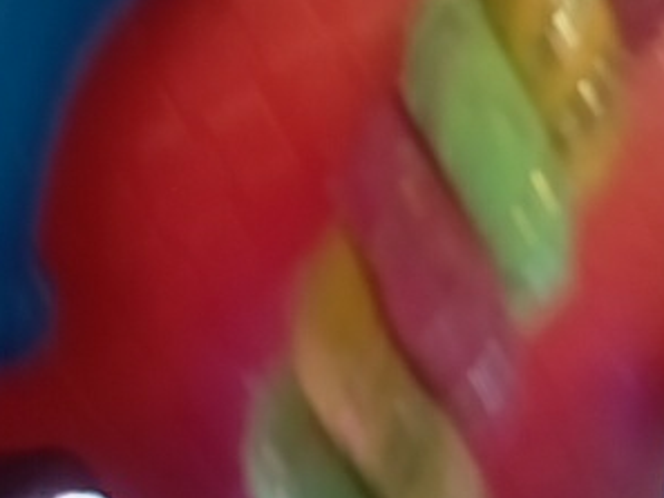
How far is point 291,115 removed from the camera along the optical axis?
2.70 inches

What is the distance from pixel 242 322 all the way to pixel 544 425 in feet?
0.101

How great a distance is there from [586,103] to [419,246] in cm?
1.5

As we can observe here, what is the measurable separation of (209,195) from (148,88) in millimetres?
12

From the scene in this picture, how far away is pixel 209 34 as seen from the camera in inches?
2.71

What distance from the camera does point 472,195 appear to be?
4.8cm

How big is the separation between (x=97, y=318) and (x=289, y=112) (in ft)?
0.092

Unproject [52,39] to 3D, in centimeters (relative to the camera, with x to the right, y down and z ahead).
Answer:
(-2.1, -1.5, 5.5)

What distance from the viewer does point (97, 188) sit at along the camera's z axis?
0.240 feet

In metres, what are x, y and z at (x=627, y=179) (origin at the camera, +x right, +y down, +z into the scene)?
(0.027, -0.006, 0.065)

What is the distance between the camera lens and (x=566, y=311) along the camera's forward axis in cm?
6.7

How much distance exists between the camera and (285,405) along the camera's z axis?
2.05 inches

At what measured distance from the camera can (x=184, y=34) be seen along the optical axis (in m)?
0.069

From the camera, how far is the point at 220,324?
73 mm

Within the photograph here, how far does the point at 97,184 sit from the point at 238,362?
0.022 metres

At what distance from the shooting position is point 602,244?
66 millimetres

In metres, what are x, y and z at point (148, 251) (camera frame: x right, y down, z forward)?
(-0.018, 0.000, 0.073)
